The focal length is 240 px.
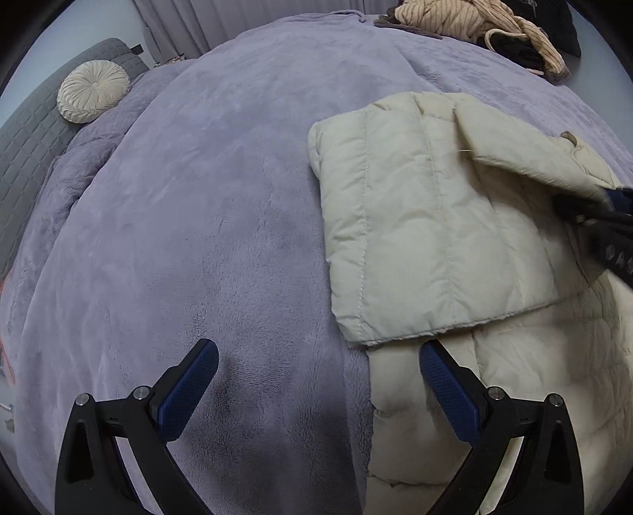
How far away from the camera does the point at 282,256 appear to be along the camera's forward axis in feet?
0.484

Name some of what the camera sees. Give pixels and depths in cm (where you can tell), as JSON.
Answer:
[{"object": "cream pleated cushion", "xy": [93, 91]}, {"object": "lavender blanket", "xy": [197, 199], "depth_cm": 17.9}]

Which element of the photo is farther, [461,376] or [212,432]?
[212,432]

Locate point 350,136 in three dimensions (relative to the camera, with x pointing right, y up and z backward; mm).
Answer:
(20, 85, -138)

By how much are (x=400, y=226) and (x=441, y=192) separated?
33mm

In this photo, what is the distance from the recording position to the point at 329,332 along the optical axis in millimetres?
127

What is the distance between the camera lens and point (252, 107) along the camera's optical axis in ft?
0.758

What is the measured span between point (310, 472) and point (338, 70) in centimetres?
41.7

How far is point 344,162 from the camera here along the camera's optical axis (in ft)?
0.432

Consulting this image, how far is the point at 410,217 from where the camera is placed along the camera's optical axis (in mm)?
113

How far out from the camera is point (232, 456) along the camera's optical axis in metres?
0.099

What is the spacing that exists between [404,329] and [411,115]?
147 millimetres

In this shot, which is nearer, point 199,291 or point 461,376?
point 461,376

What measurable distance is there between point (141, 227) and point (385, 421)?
241 mm

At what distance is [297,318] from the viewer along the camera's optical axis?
13.2 centimetres

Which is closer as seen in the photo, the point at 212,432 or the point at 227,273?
the point at 212,432

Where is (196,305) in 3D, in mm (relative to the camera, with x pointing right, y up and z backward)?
(-77, -22, -138)

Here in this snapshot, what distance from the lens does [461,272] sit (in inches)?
3.95
